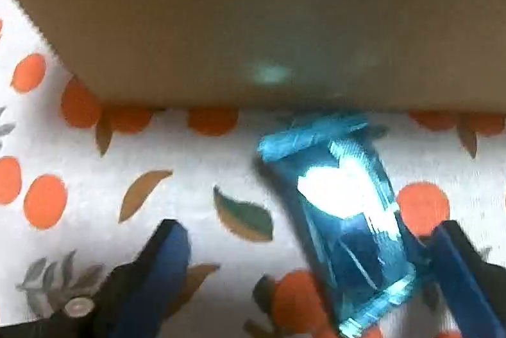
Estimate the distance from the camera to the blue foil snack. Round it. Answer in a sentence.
The camera sees the blue foil snack at a depth of 0.12 meters.
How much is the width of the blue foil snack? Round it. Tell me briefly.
The blue foil snack is roughly 0.03 meters across.
